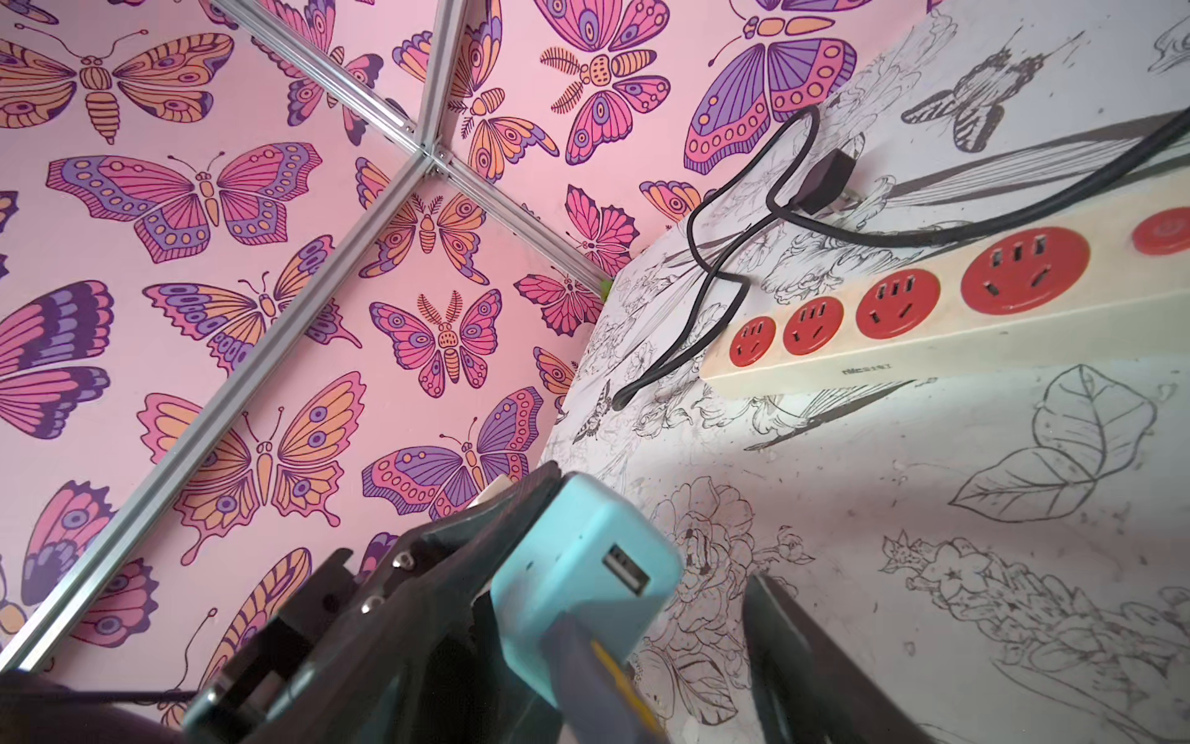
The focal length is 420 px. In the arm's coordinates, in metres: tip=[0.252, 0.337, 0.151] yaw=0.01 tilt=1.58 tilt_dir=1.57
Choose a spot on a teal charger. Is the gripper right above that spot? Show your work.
Teal charger: at (592, 564)
Where the gripper would land: (587, 603)
Gap right in the image ≈ 0.009 m
Gap up in the image ≈ 0.001 m
Image right, in the arm's axes = (cos(yaw), sin(yaw)) = (cos(0.01), sin(0.01)) = (1.000, 0.010)
Image up, in the arm's axes = (-sin(yaw), cos(yaw)) = (-0.010, 1.000)
Move = gap right × image right + gap up × image up = 0.009 × (1.000, 0.010) + 0.001 × (-0.010, 1.000) = (0.009, 0.001) m
New position = tip + move = (0.252, 0.337) + (0.009, 0.001) = (0.261, 0.338) m
Distance to move = √(0.009² + 0.001²) = 0.009 m
Lined up (within 0.02 m)? 0.009 < 0.02, so yes
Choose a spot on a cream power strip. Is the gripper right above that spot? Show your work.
Cream power strip: at (1068, 290)
Where the gripper would land: (587, 603)
Gap right in the image ≈ 0.135 m
Gap up in the image ≈ 0.081 m
Image right, in the arm's axes = (cos(yaw), sin(yaw)) = (cos(0.01), sin(0.01)) = (1.000, 0.010)
Image up, in the arm's axes = (-sin(yaw), cos(yaw)) = (-0.010, 1.000)
Move = gap right × image right + gap up × image up = 0.135 × (1.000, 0.010) + 0.081 × (-0.010, 1.000) = (0.134, 0.082) m
New position = tip + move = (0.252, 0.337) + (0.134, 0.082) = (0.386, 0.419) m
Distance to move = √(0.134² + 0.082²) = 0.157 m
Lined up (within 0.02 m)? 0.157 ≥ 0.02, so no
